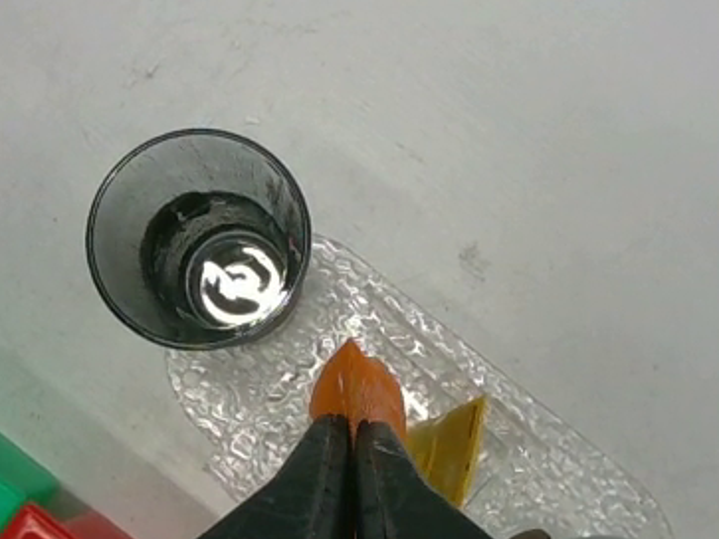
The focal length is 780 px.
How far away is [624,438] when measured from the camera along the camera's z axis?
1.274 ft

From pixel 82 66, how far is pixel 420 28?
179 mm

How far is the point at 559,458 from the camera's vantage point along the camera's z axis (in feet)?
1.264

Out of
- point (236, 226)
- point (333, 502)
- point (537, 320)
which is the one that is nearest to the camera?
point (333, 502)

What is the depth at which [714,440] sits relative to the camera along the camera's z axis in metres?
0.389

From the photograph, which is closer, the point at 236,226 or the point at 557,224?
the point at 236,226

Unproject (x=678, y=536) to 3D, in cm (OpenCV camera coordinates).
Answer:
(16.1, 13.4, 38.0)

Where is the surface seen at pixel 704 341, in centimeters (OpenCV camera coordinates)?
(17.8, 3.7, 39.8)

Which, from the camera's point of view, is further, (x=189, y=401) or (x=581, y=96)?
(x=581, y=96)

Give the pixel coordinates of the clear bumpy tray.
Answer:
(256,415)

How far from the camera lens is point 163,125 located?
41.2 centimetres

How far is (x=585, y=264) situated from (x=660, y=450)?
0.336 feet

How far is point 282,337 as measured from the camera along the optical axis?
0.393 m

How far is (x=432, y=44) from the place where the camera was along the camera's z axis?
0.423 meters

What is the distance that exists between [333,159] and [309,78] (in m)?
0.045

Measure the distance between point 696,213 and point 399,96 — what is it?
6.58 inches

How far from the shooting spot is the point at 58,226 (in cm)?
40.2

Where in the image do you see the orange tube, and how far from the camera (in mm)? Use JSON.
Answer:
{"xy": [355, 381], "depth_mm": 161}

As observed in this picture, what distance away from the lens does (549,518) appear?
380mm
